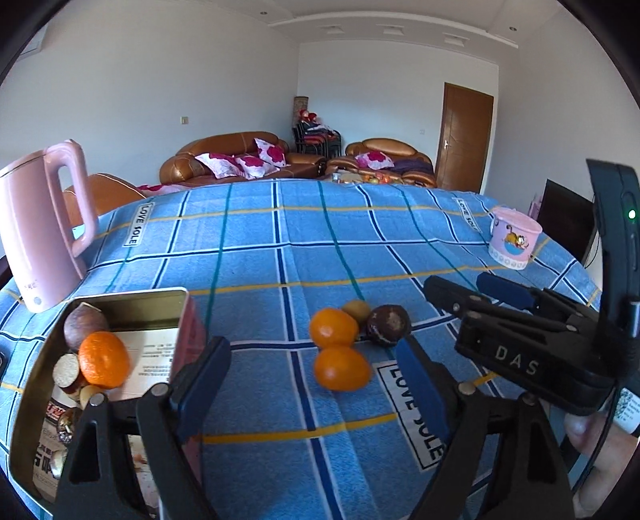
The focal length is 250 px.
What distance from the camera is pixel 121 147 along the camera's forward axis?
1.473 meters

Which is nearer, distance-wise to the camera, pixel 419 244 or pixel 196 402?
pixel 196 402

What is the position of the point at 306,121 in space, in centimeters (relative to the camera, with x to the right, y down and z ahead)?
(-10.7, -246.6, 341.8)

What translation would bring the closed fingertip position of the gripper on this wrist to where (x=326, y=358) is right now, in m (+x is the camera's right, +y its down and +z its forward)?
(0.009, 0.022, 0.027)

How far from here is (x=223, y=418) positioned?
136 mm

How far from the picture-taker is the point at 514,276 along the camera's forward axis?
300mm

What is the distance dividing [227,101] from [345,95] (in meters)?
2.095

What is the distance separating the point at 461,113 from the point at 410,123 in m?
0.929

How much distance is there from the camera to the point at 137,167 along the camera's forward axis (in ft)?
5.630

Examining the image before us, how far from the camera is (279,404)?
149mm

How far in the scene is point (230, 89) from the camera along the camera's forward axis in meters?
2.335

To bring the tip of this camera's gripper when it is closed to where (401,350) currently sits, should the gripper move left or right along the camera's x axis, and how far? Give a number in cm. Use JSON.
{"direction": "right", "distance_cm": 4.0}

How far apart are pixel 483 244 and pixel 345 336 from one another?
0.378 metres

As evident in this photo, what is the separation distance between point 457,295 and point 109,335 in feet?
0.802

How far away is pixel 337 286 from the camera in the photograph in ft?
0.864

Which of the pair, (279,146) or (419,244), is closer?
(419,244)

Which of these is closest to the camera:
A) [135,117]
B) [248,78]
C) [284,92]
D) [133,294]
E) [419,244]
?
[133,294]

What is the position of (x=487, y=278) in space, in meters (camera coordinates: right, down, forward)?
(0.145, 0.004, 0.166)

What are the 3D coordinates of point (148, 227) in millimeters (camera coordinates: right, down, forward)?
(-259, -73, 317)

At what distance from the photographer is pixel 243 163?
2.237 meters

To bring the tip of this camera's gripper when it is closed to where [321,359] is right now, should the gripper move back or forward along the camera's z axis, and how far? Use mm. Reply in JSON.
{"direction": "forward", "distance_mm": 28}

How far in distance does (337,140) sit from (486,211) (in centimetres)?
378.3

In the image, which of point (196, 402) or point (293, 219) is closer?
point (196, 402)

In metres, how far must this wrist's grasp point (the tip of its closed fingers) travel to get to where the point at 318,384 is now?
0.058

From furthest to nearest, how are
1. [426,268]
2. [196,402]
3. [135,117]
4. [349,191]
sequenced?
1. [135,117]
2. [349,191]
3. [426,268]
4. [196,402]

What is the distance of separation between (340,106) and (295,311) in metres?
4.395

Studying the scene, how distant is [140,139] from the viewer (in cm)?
161.7
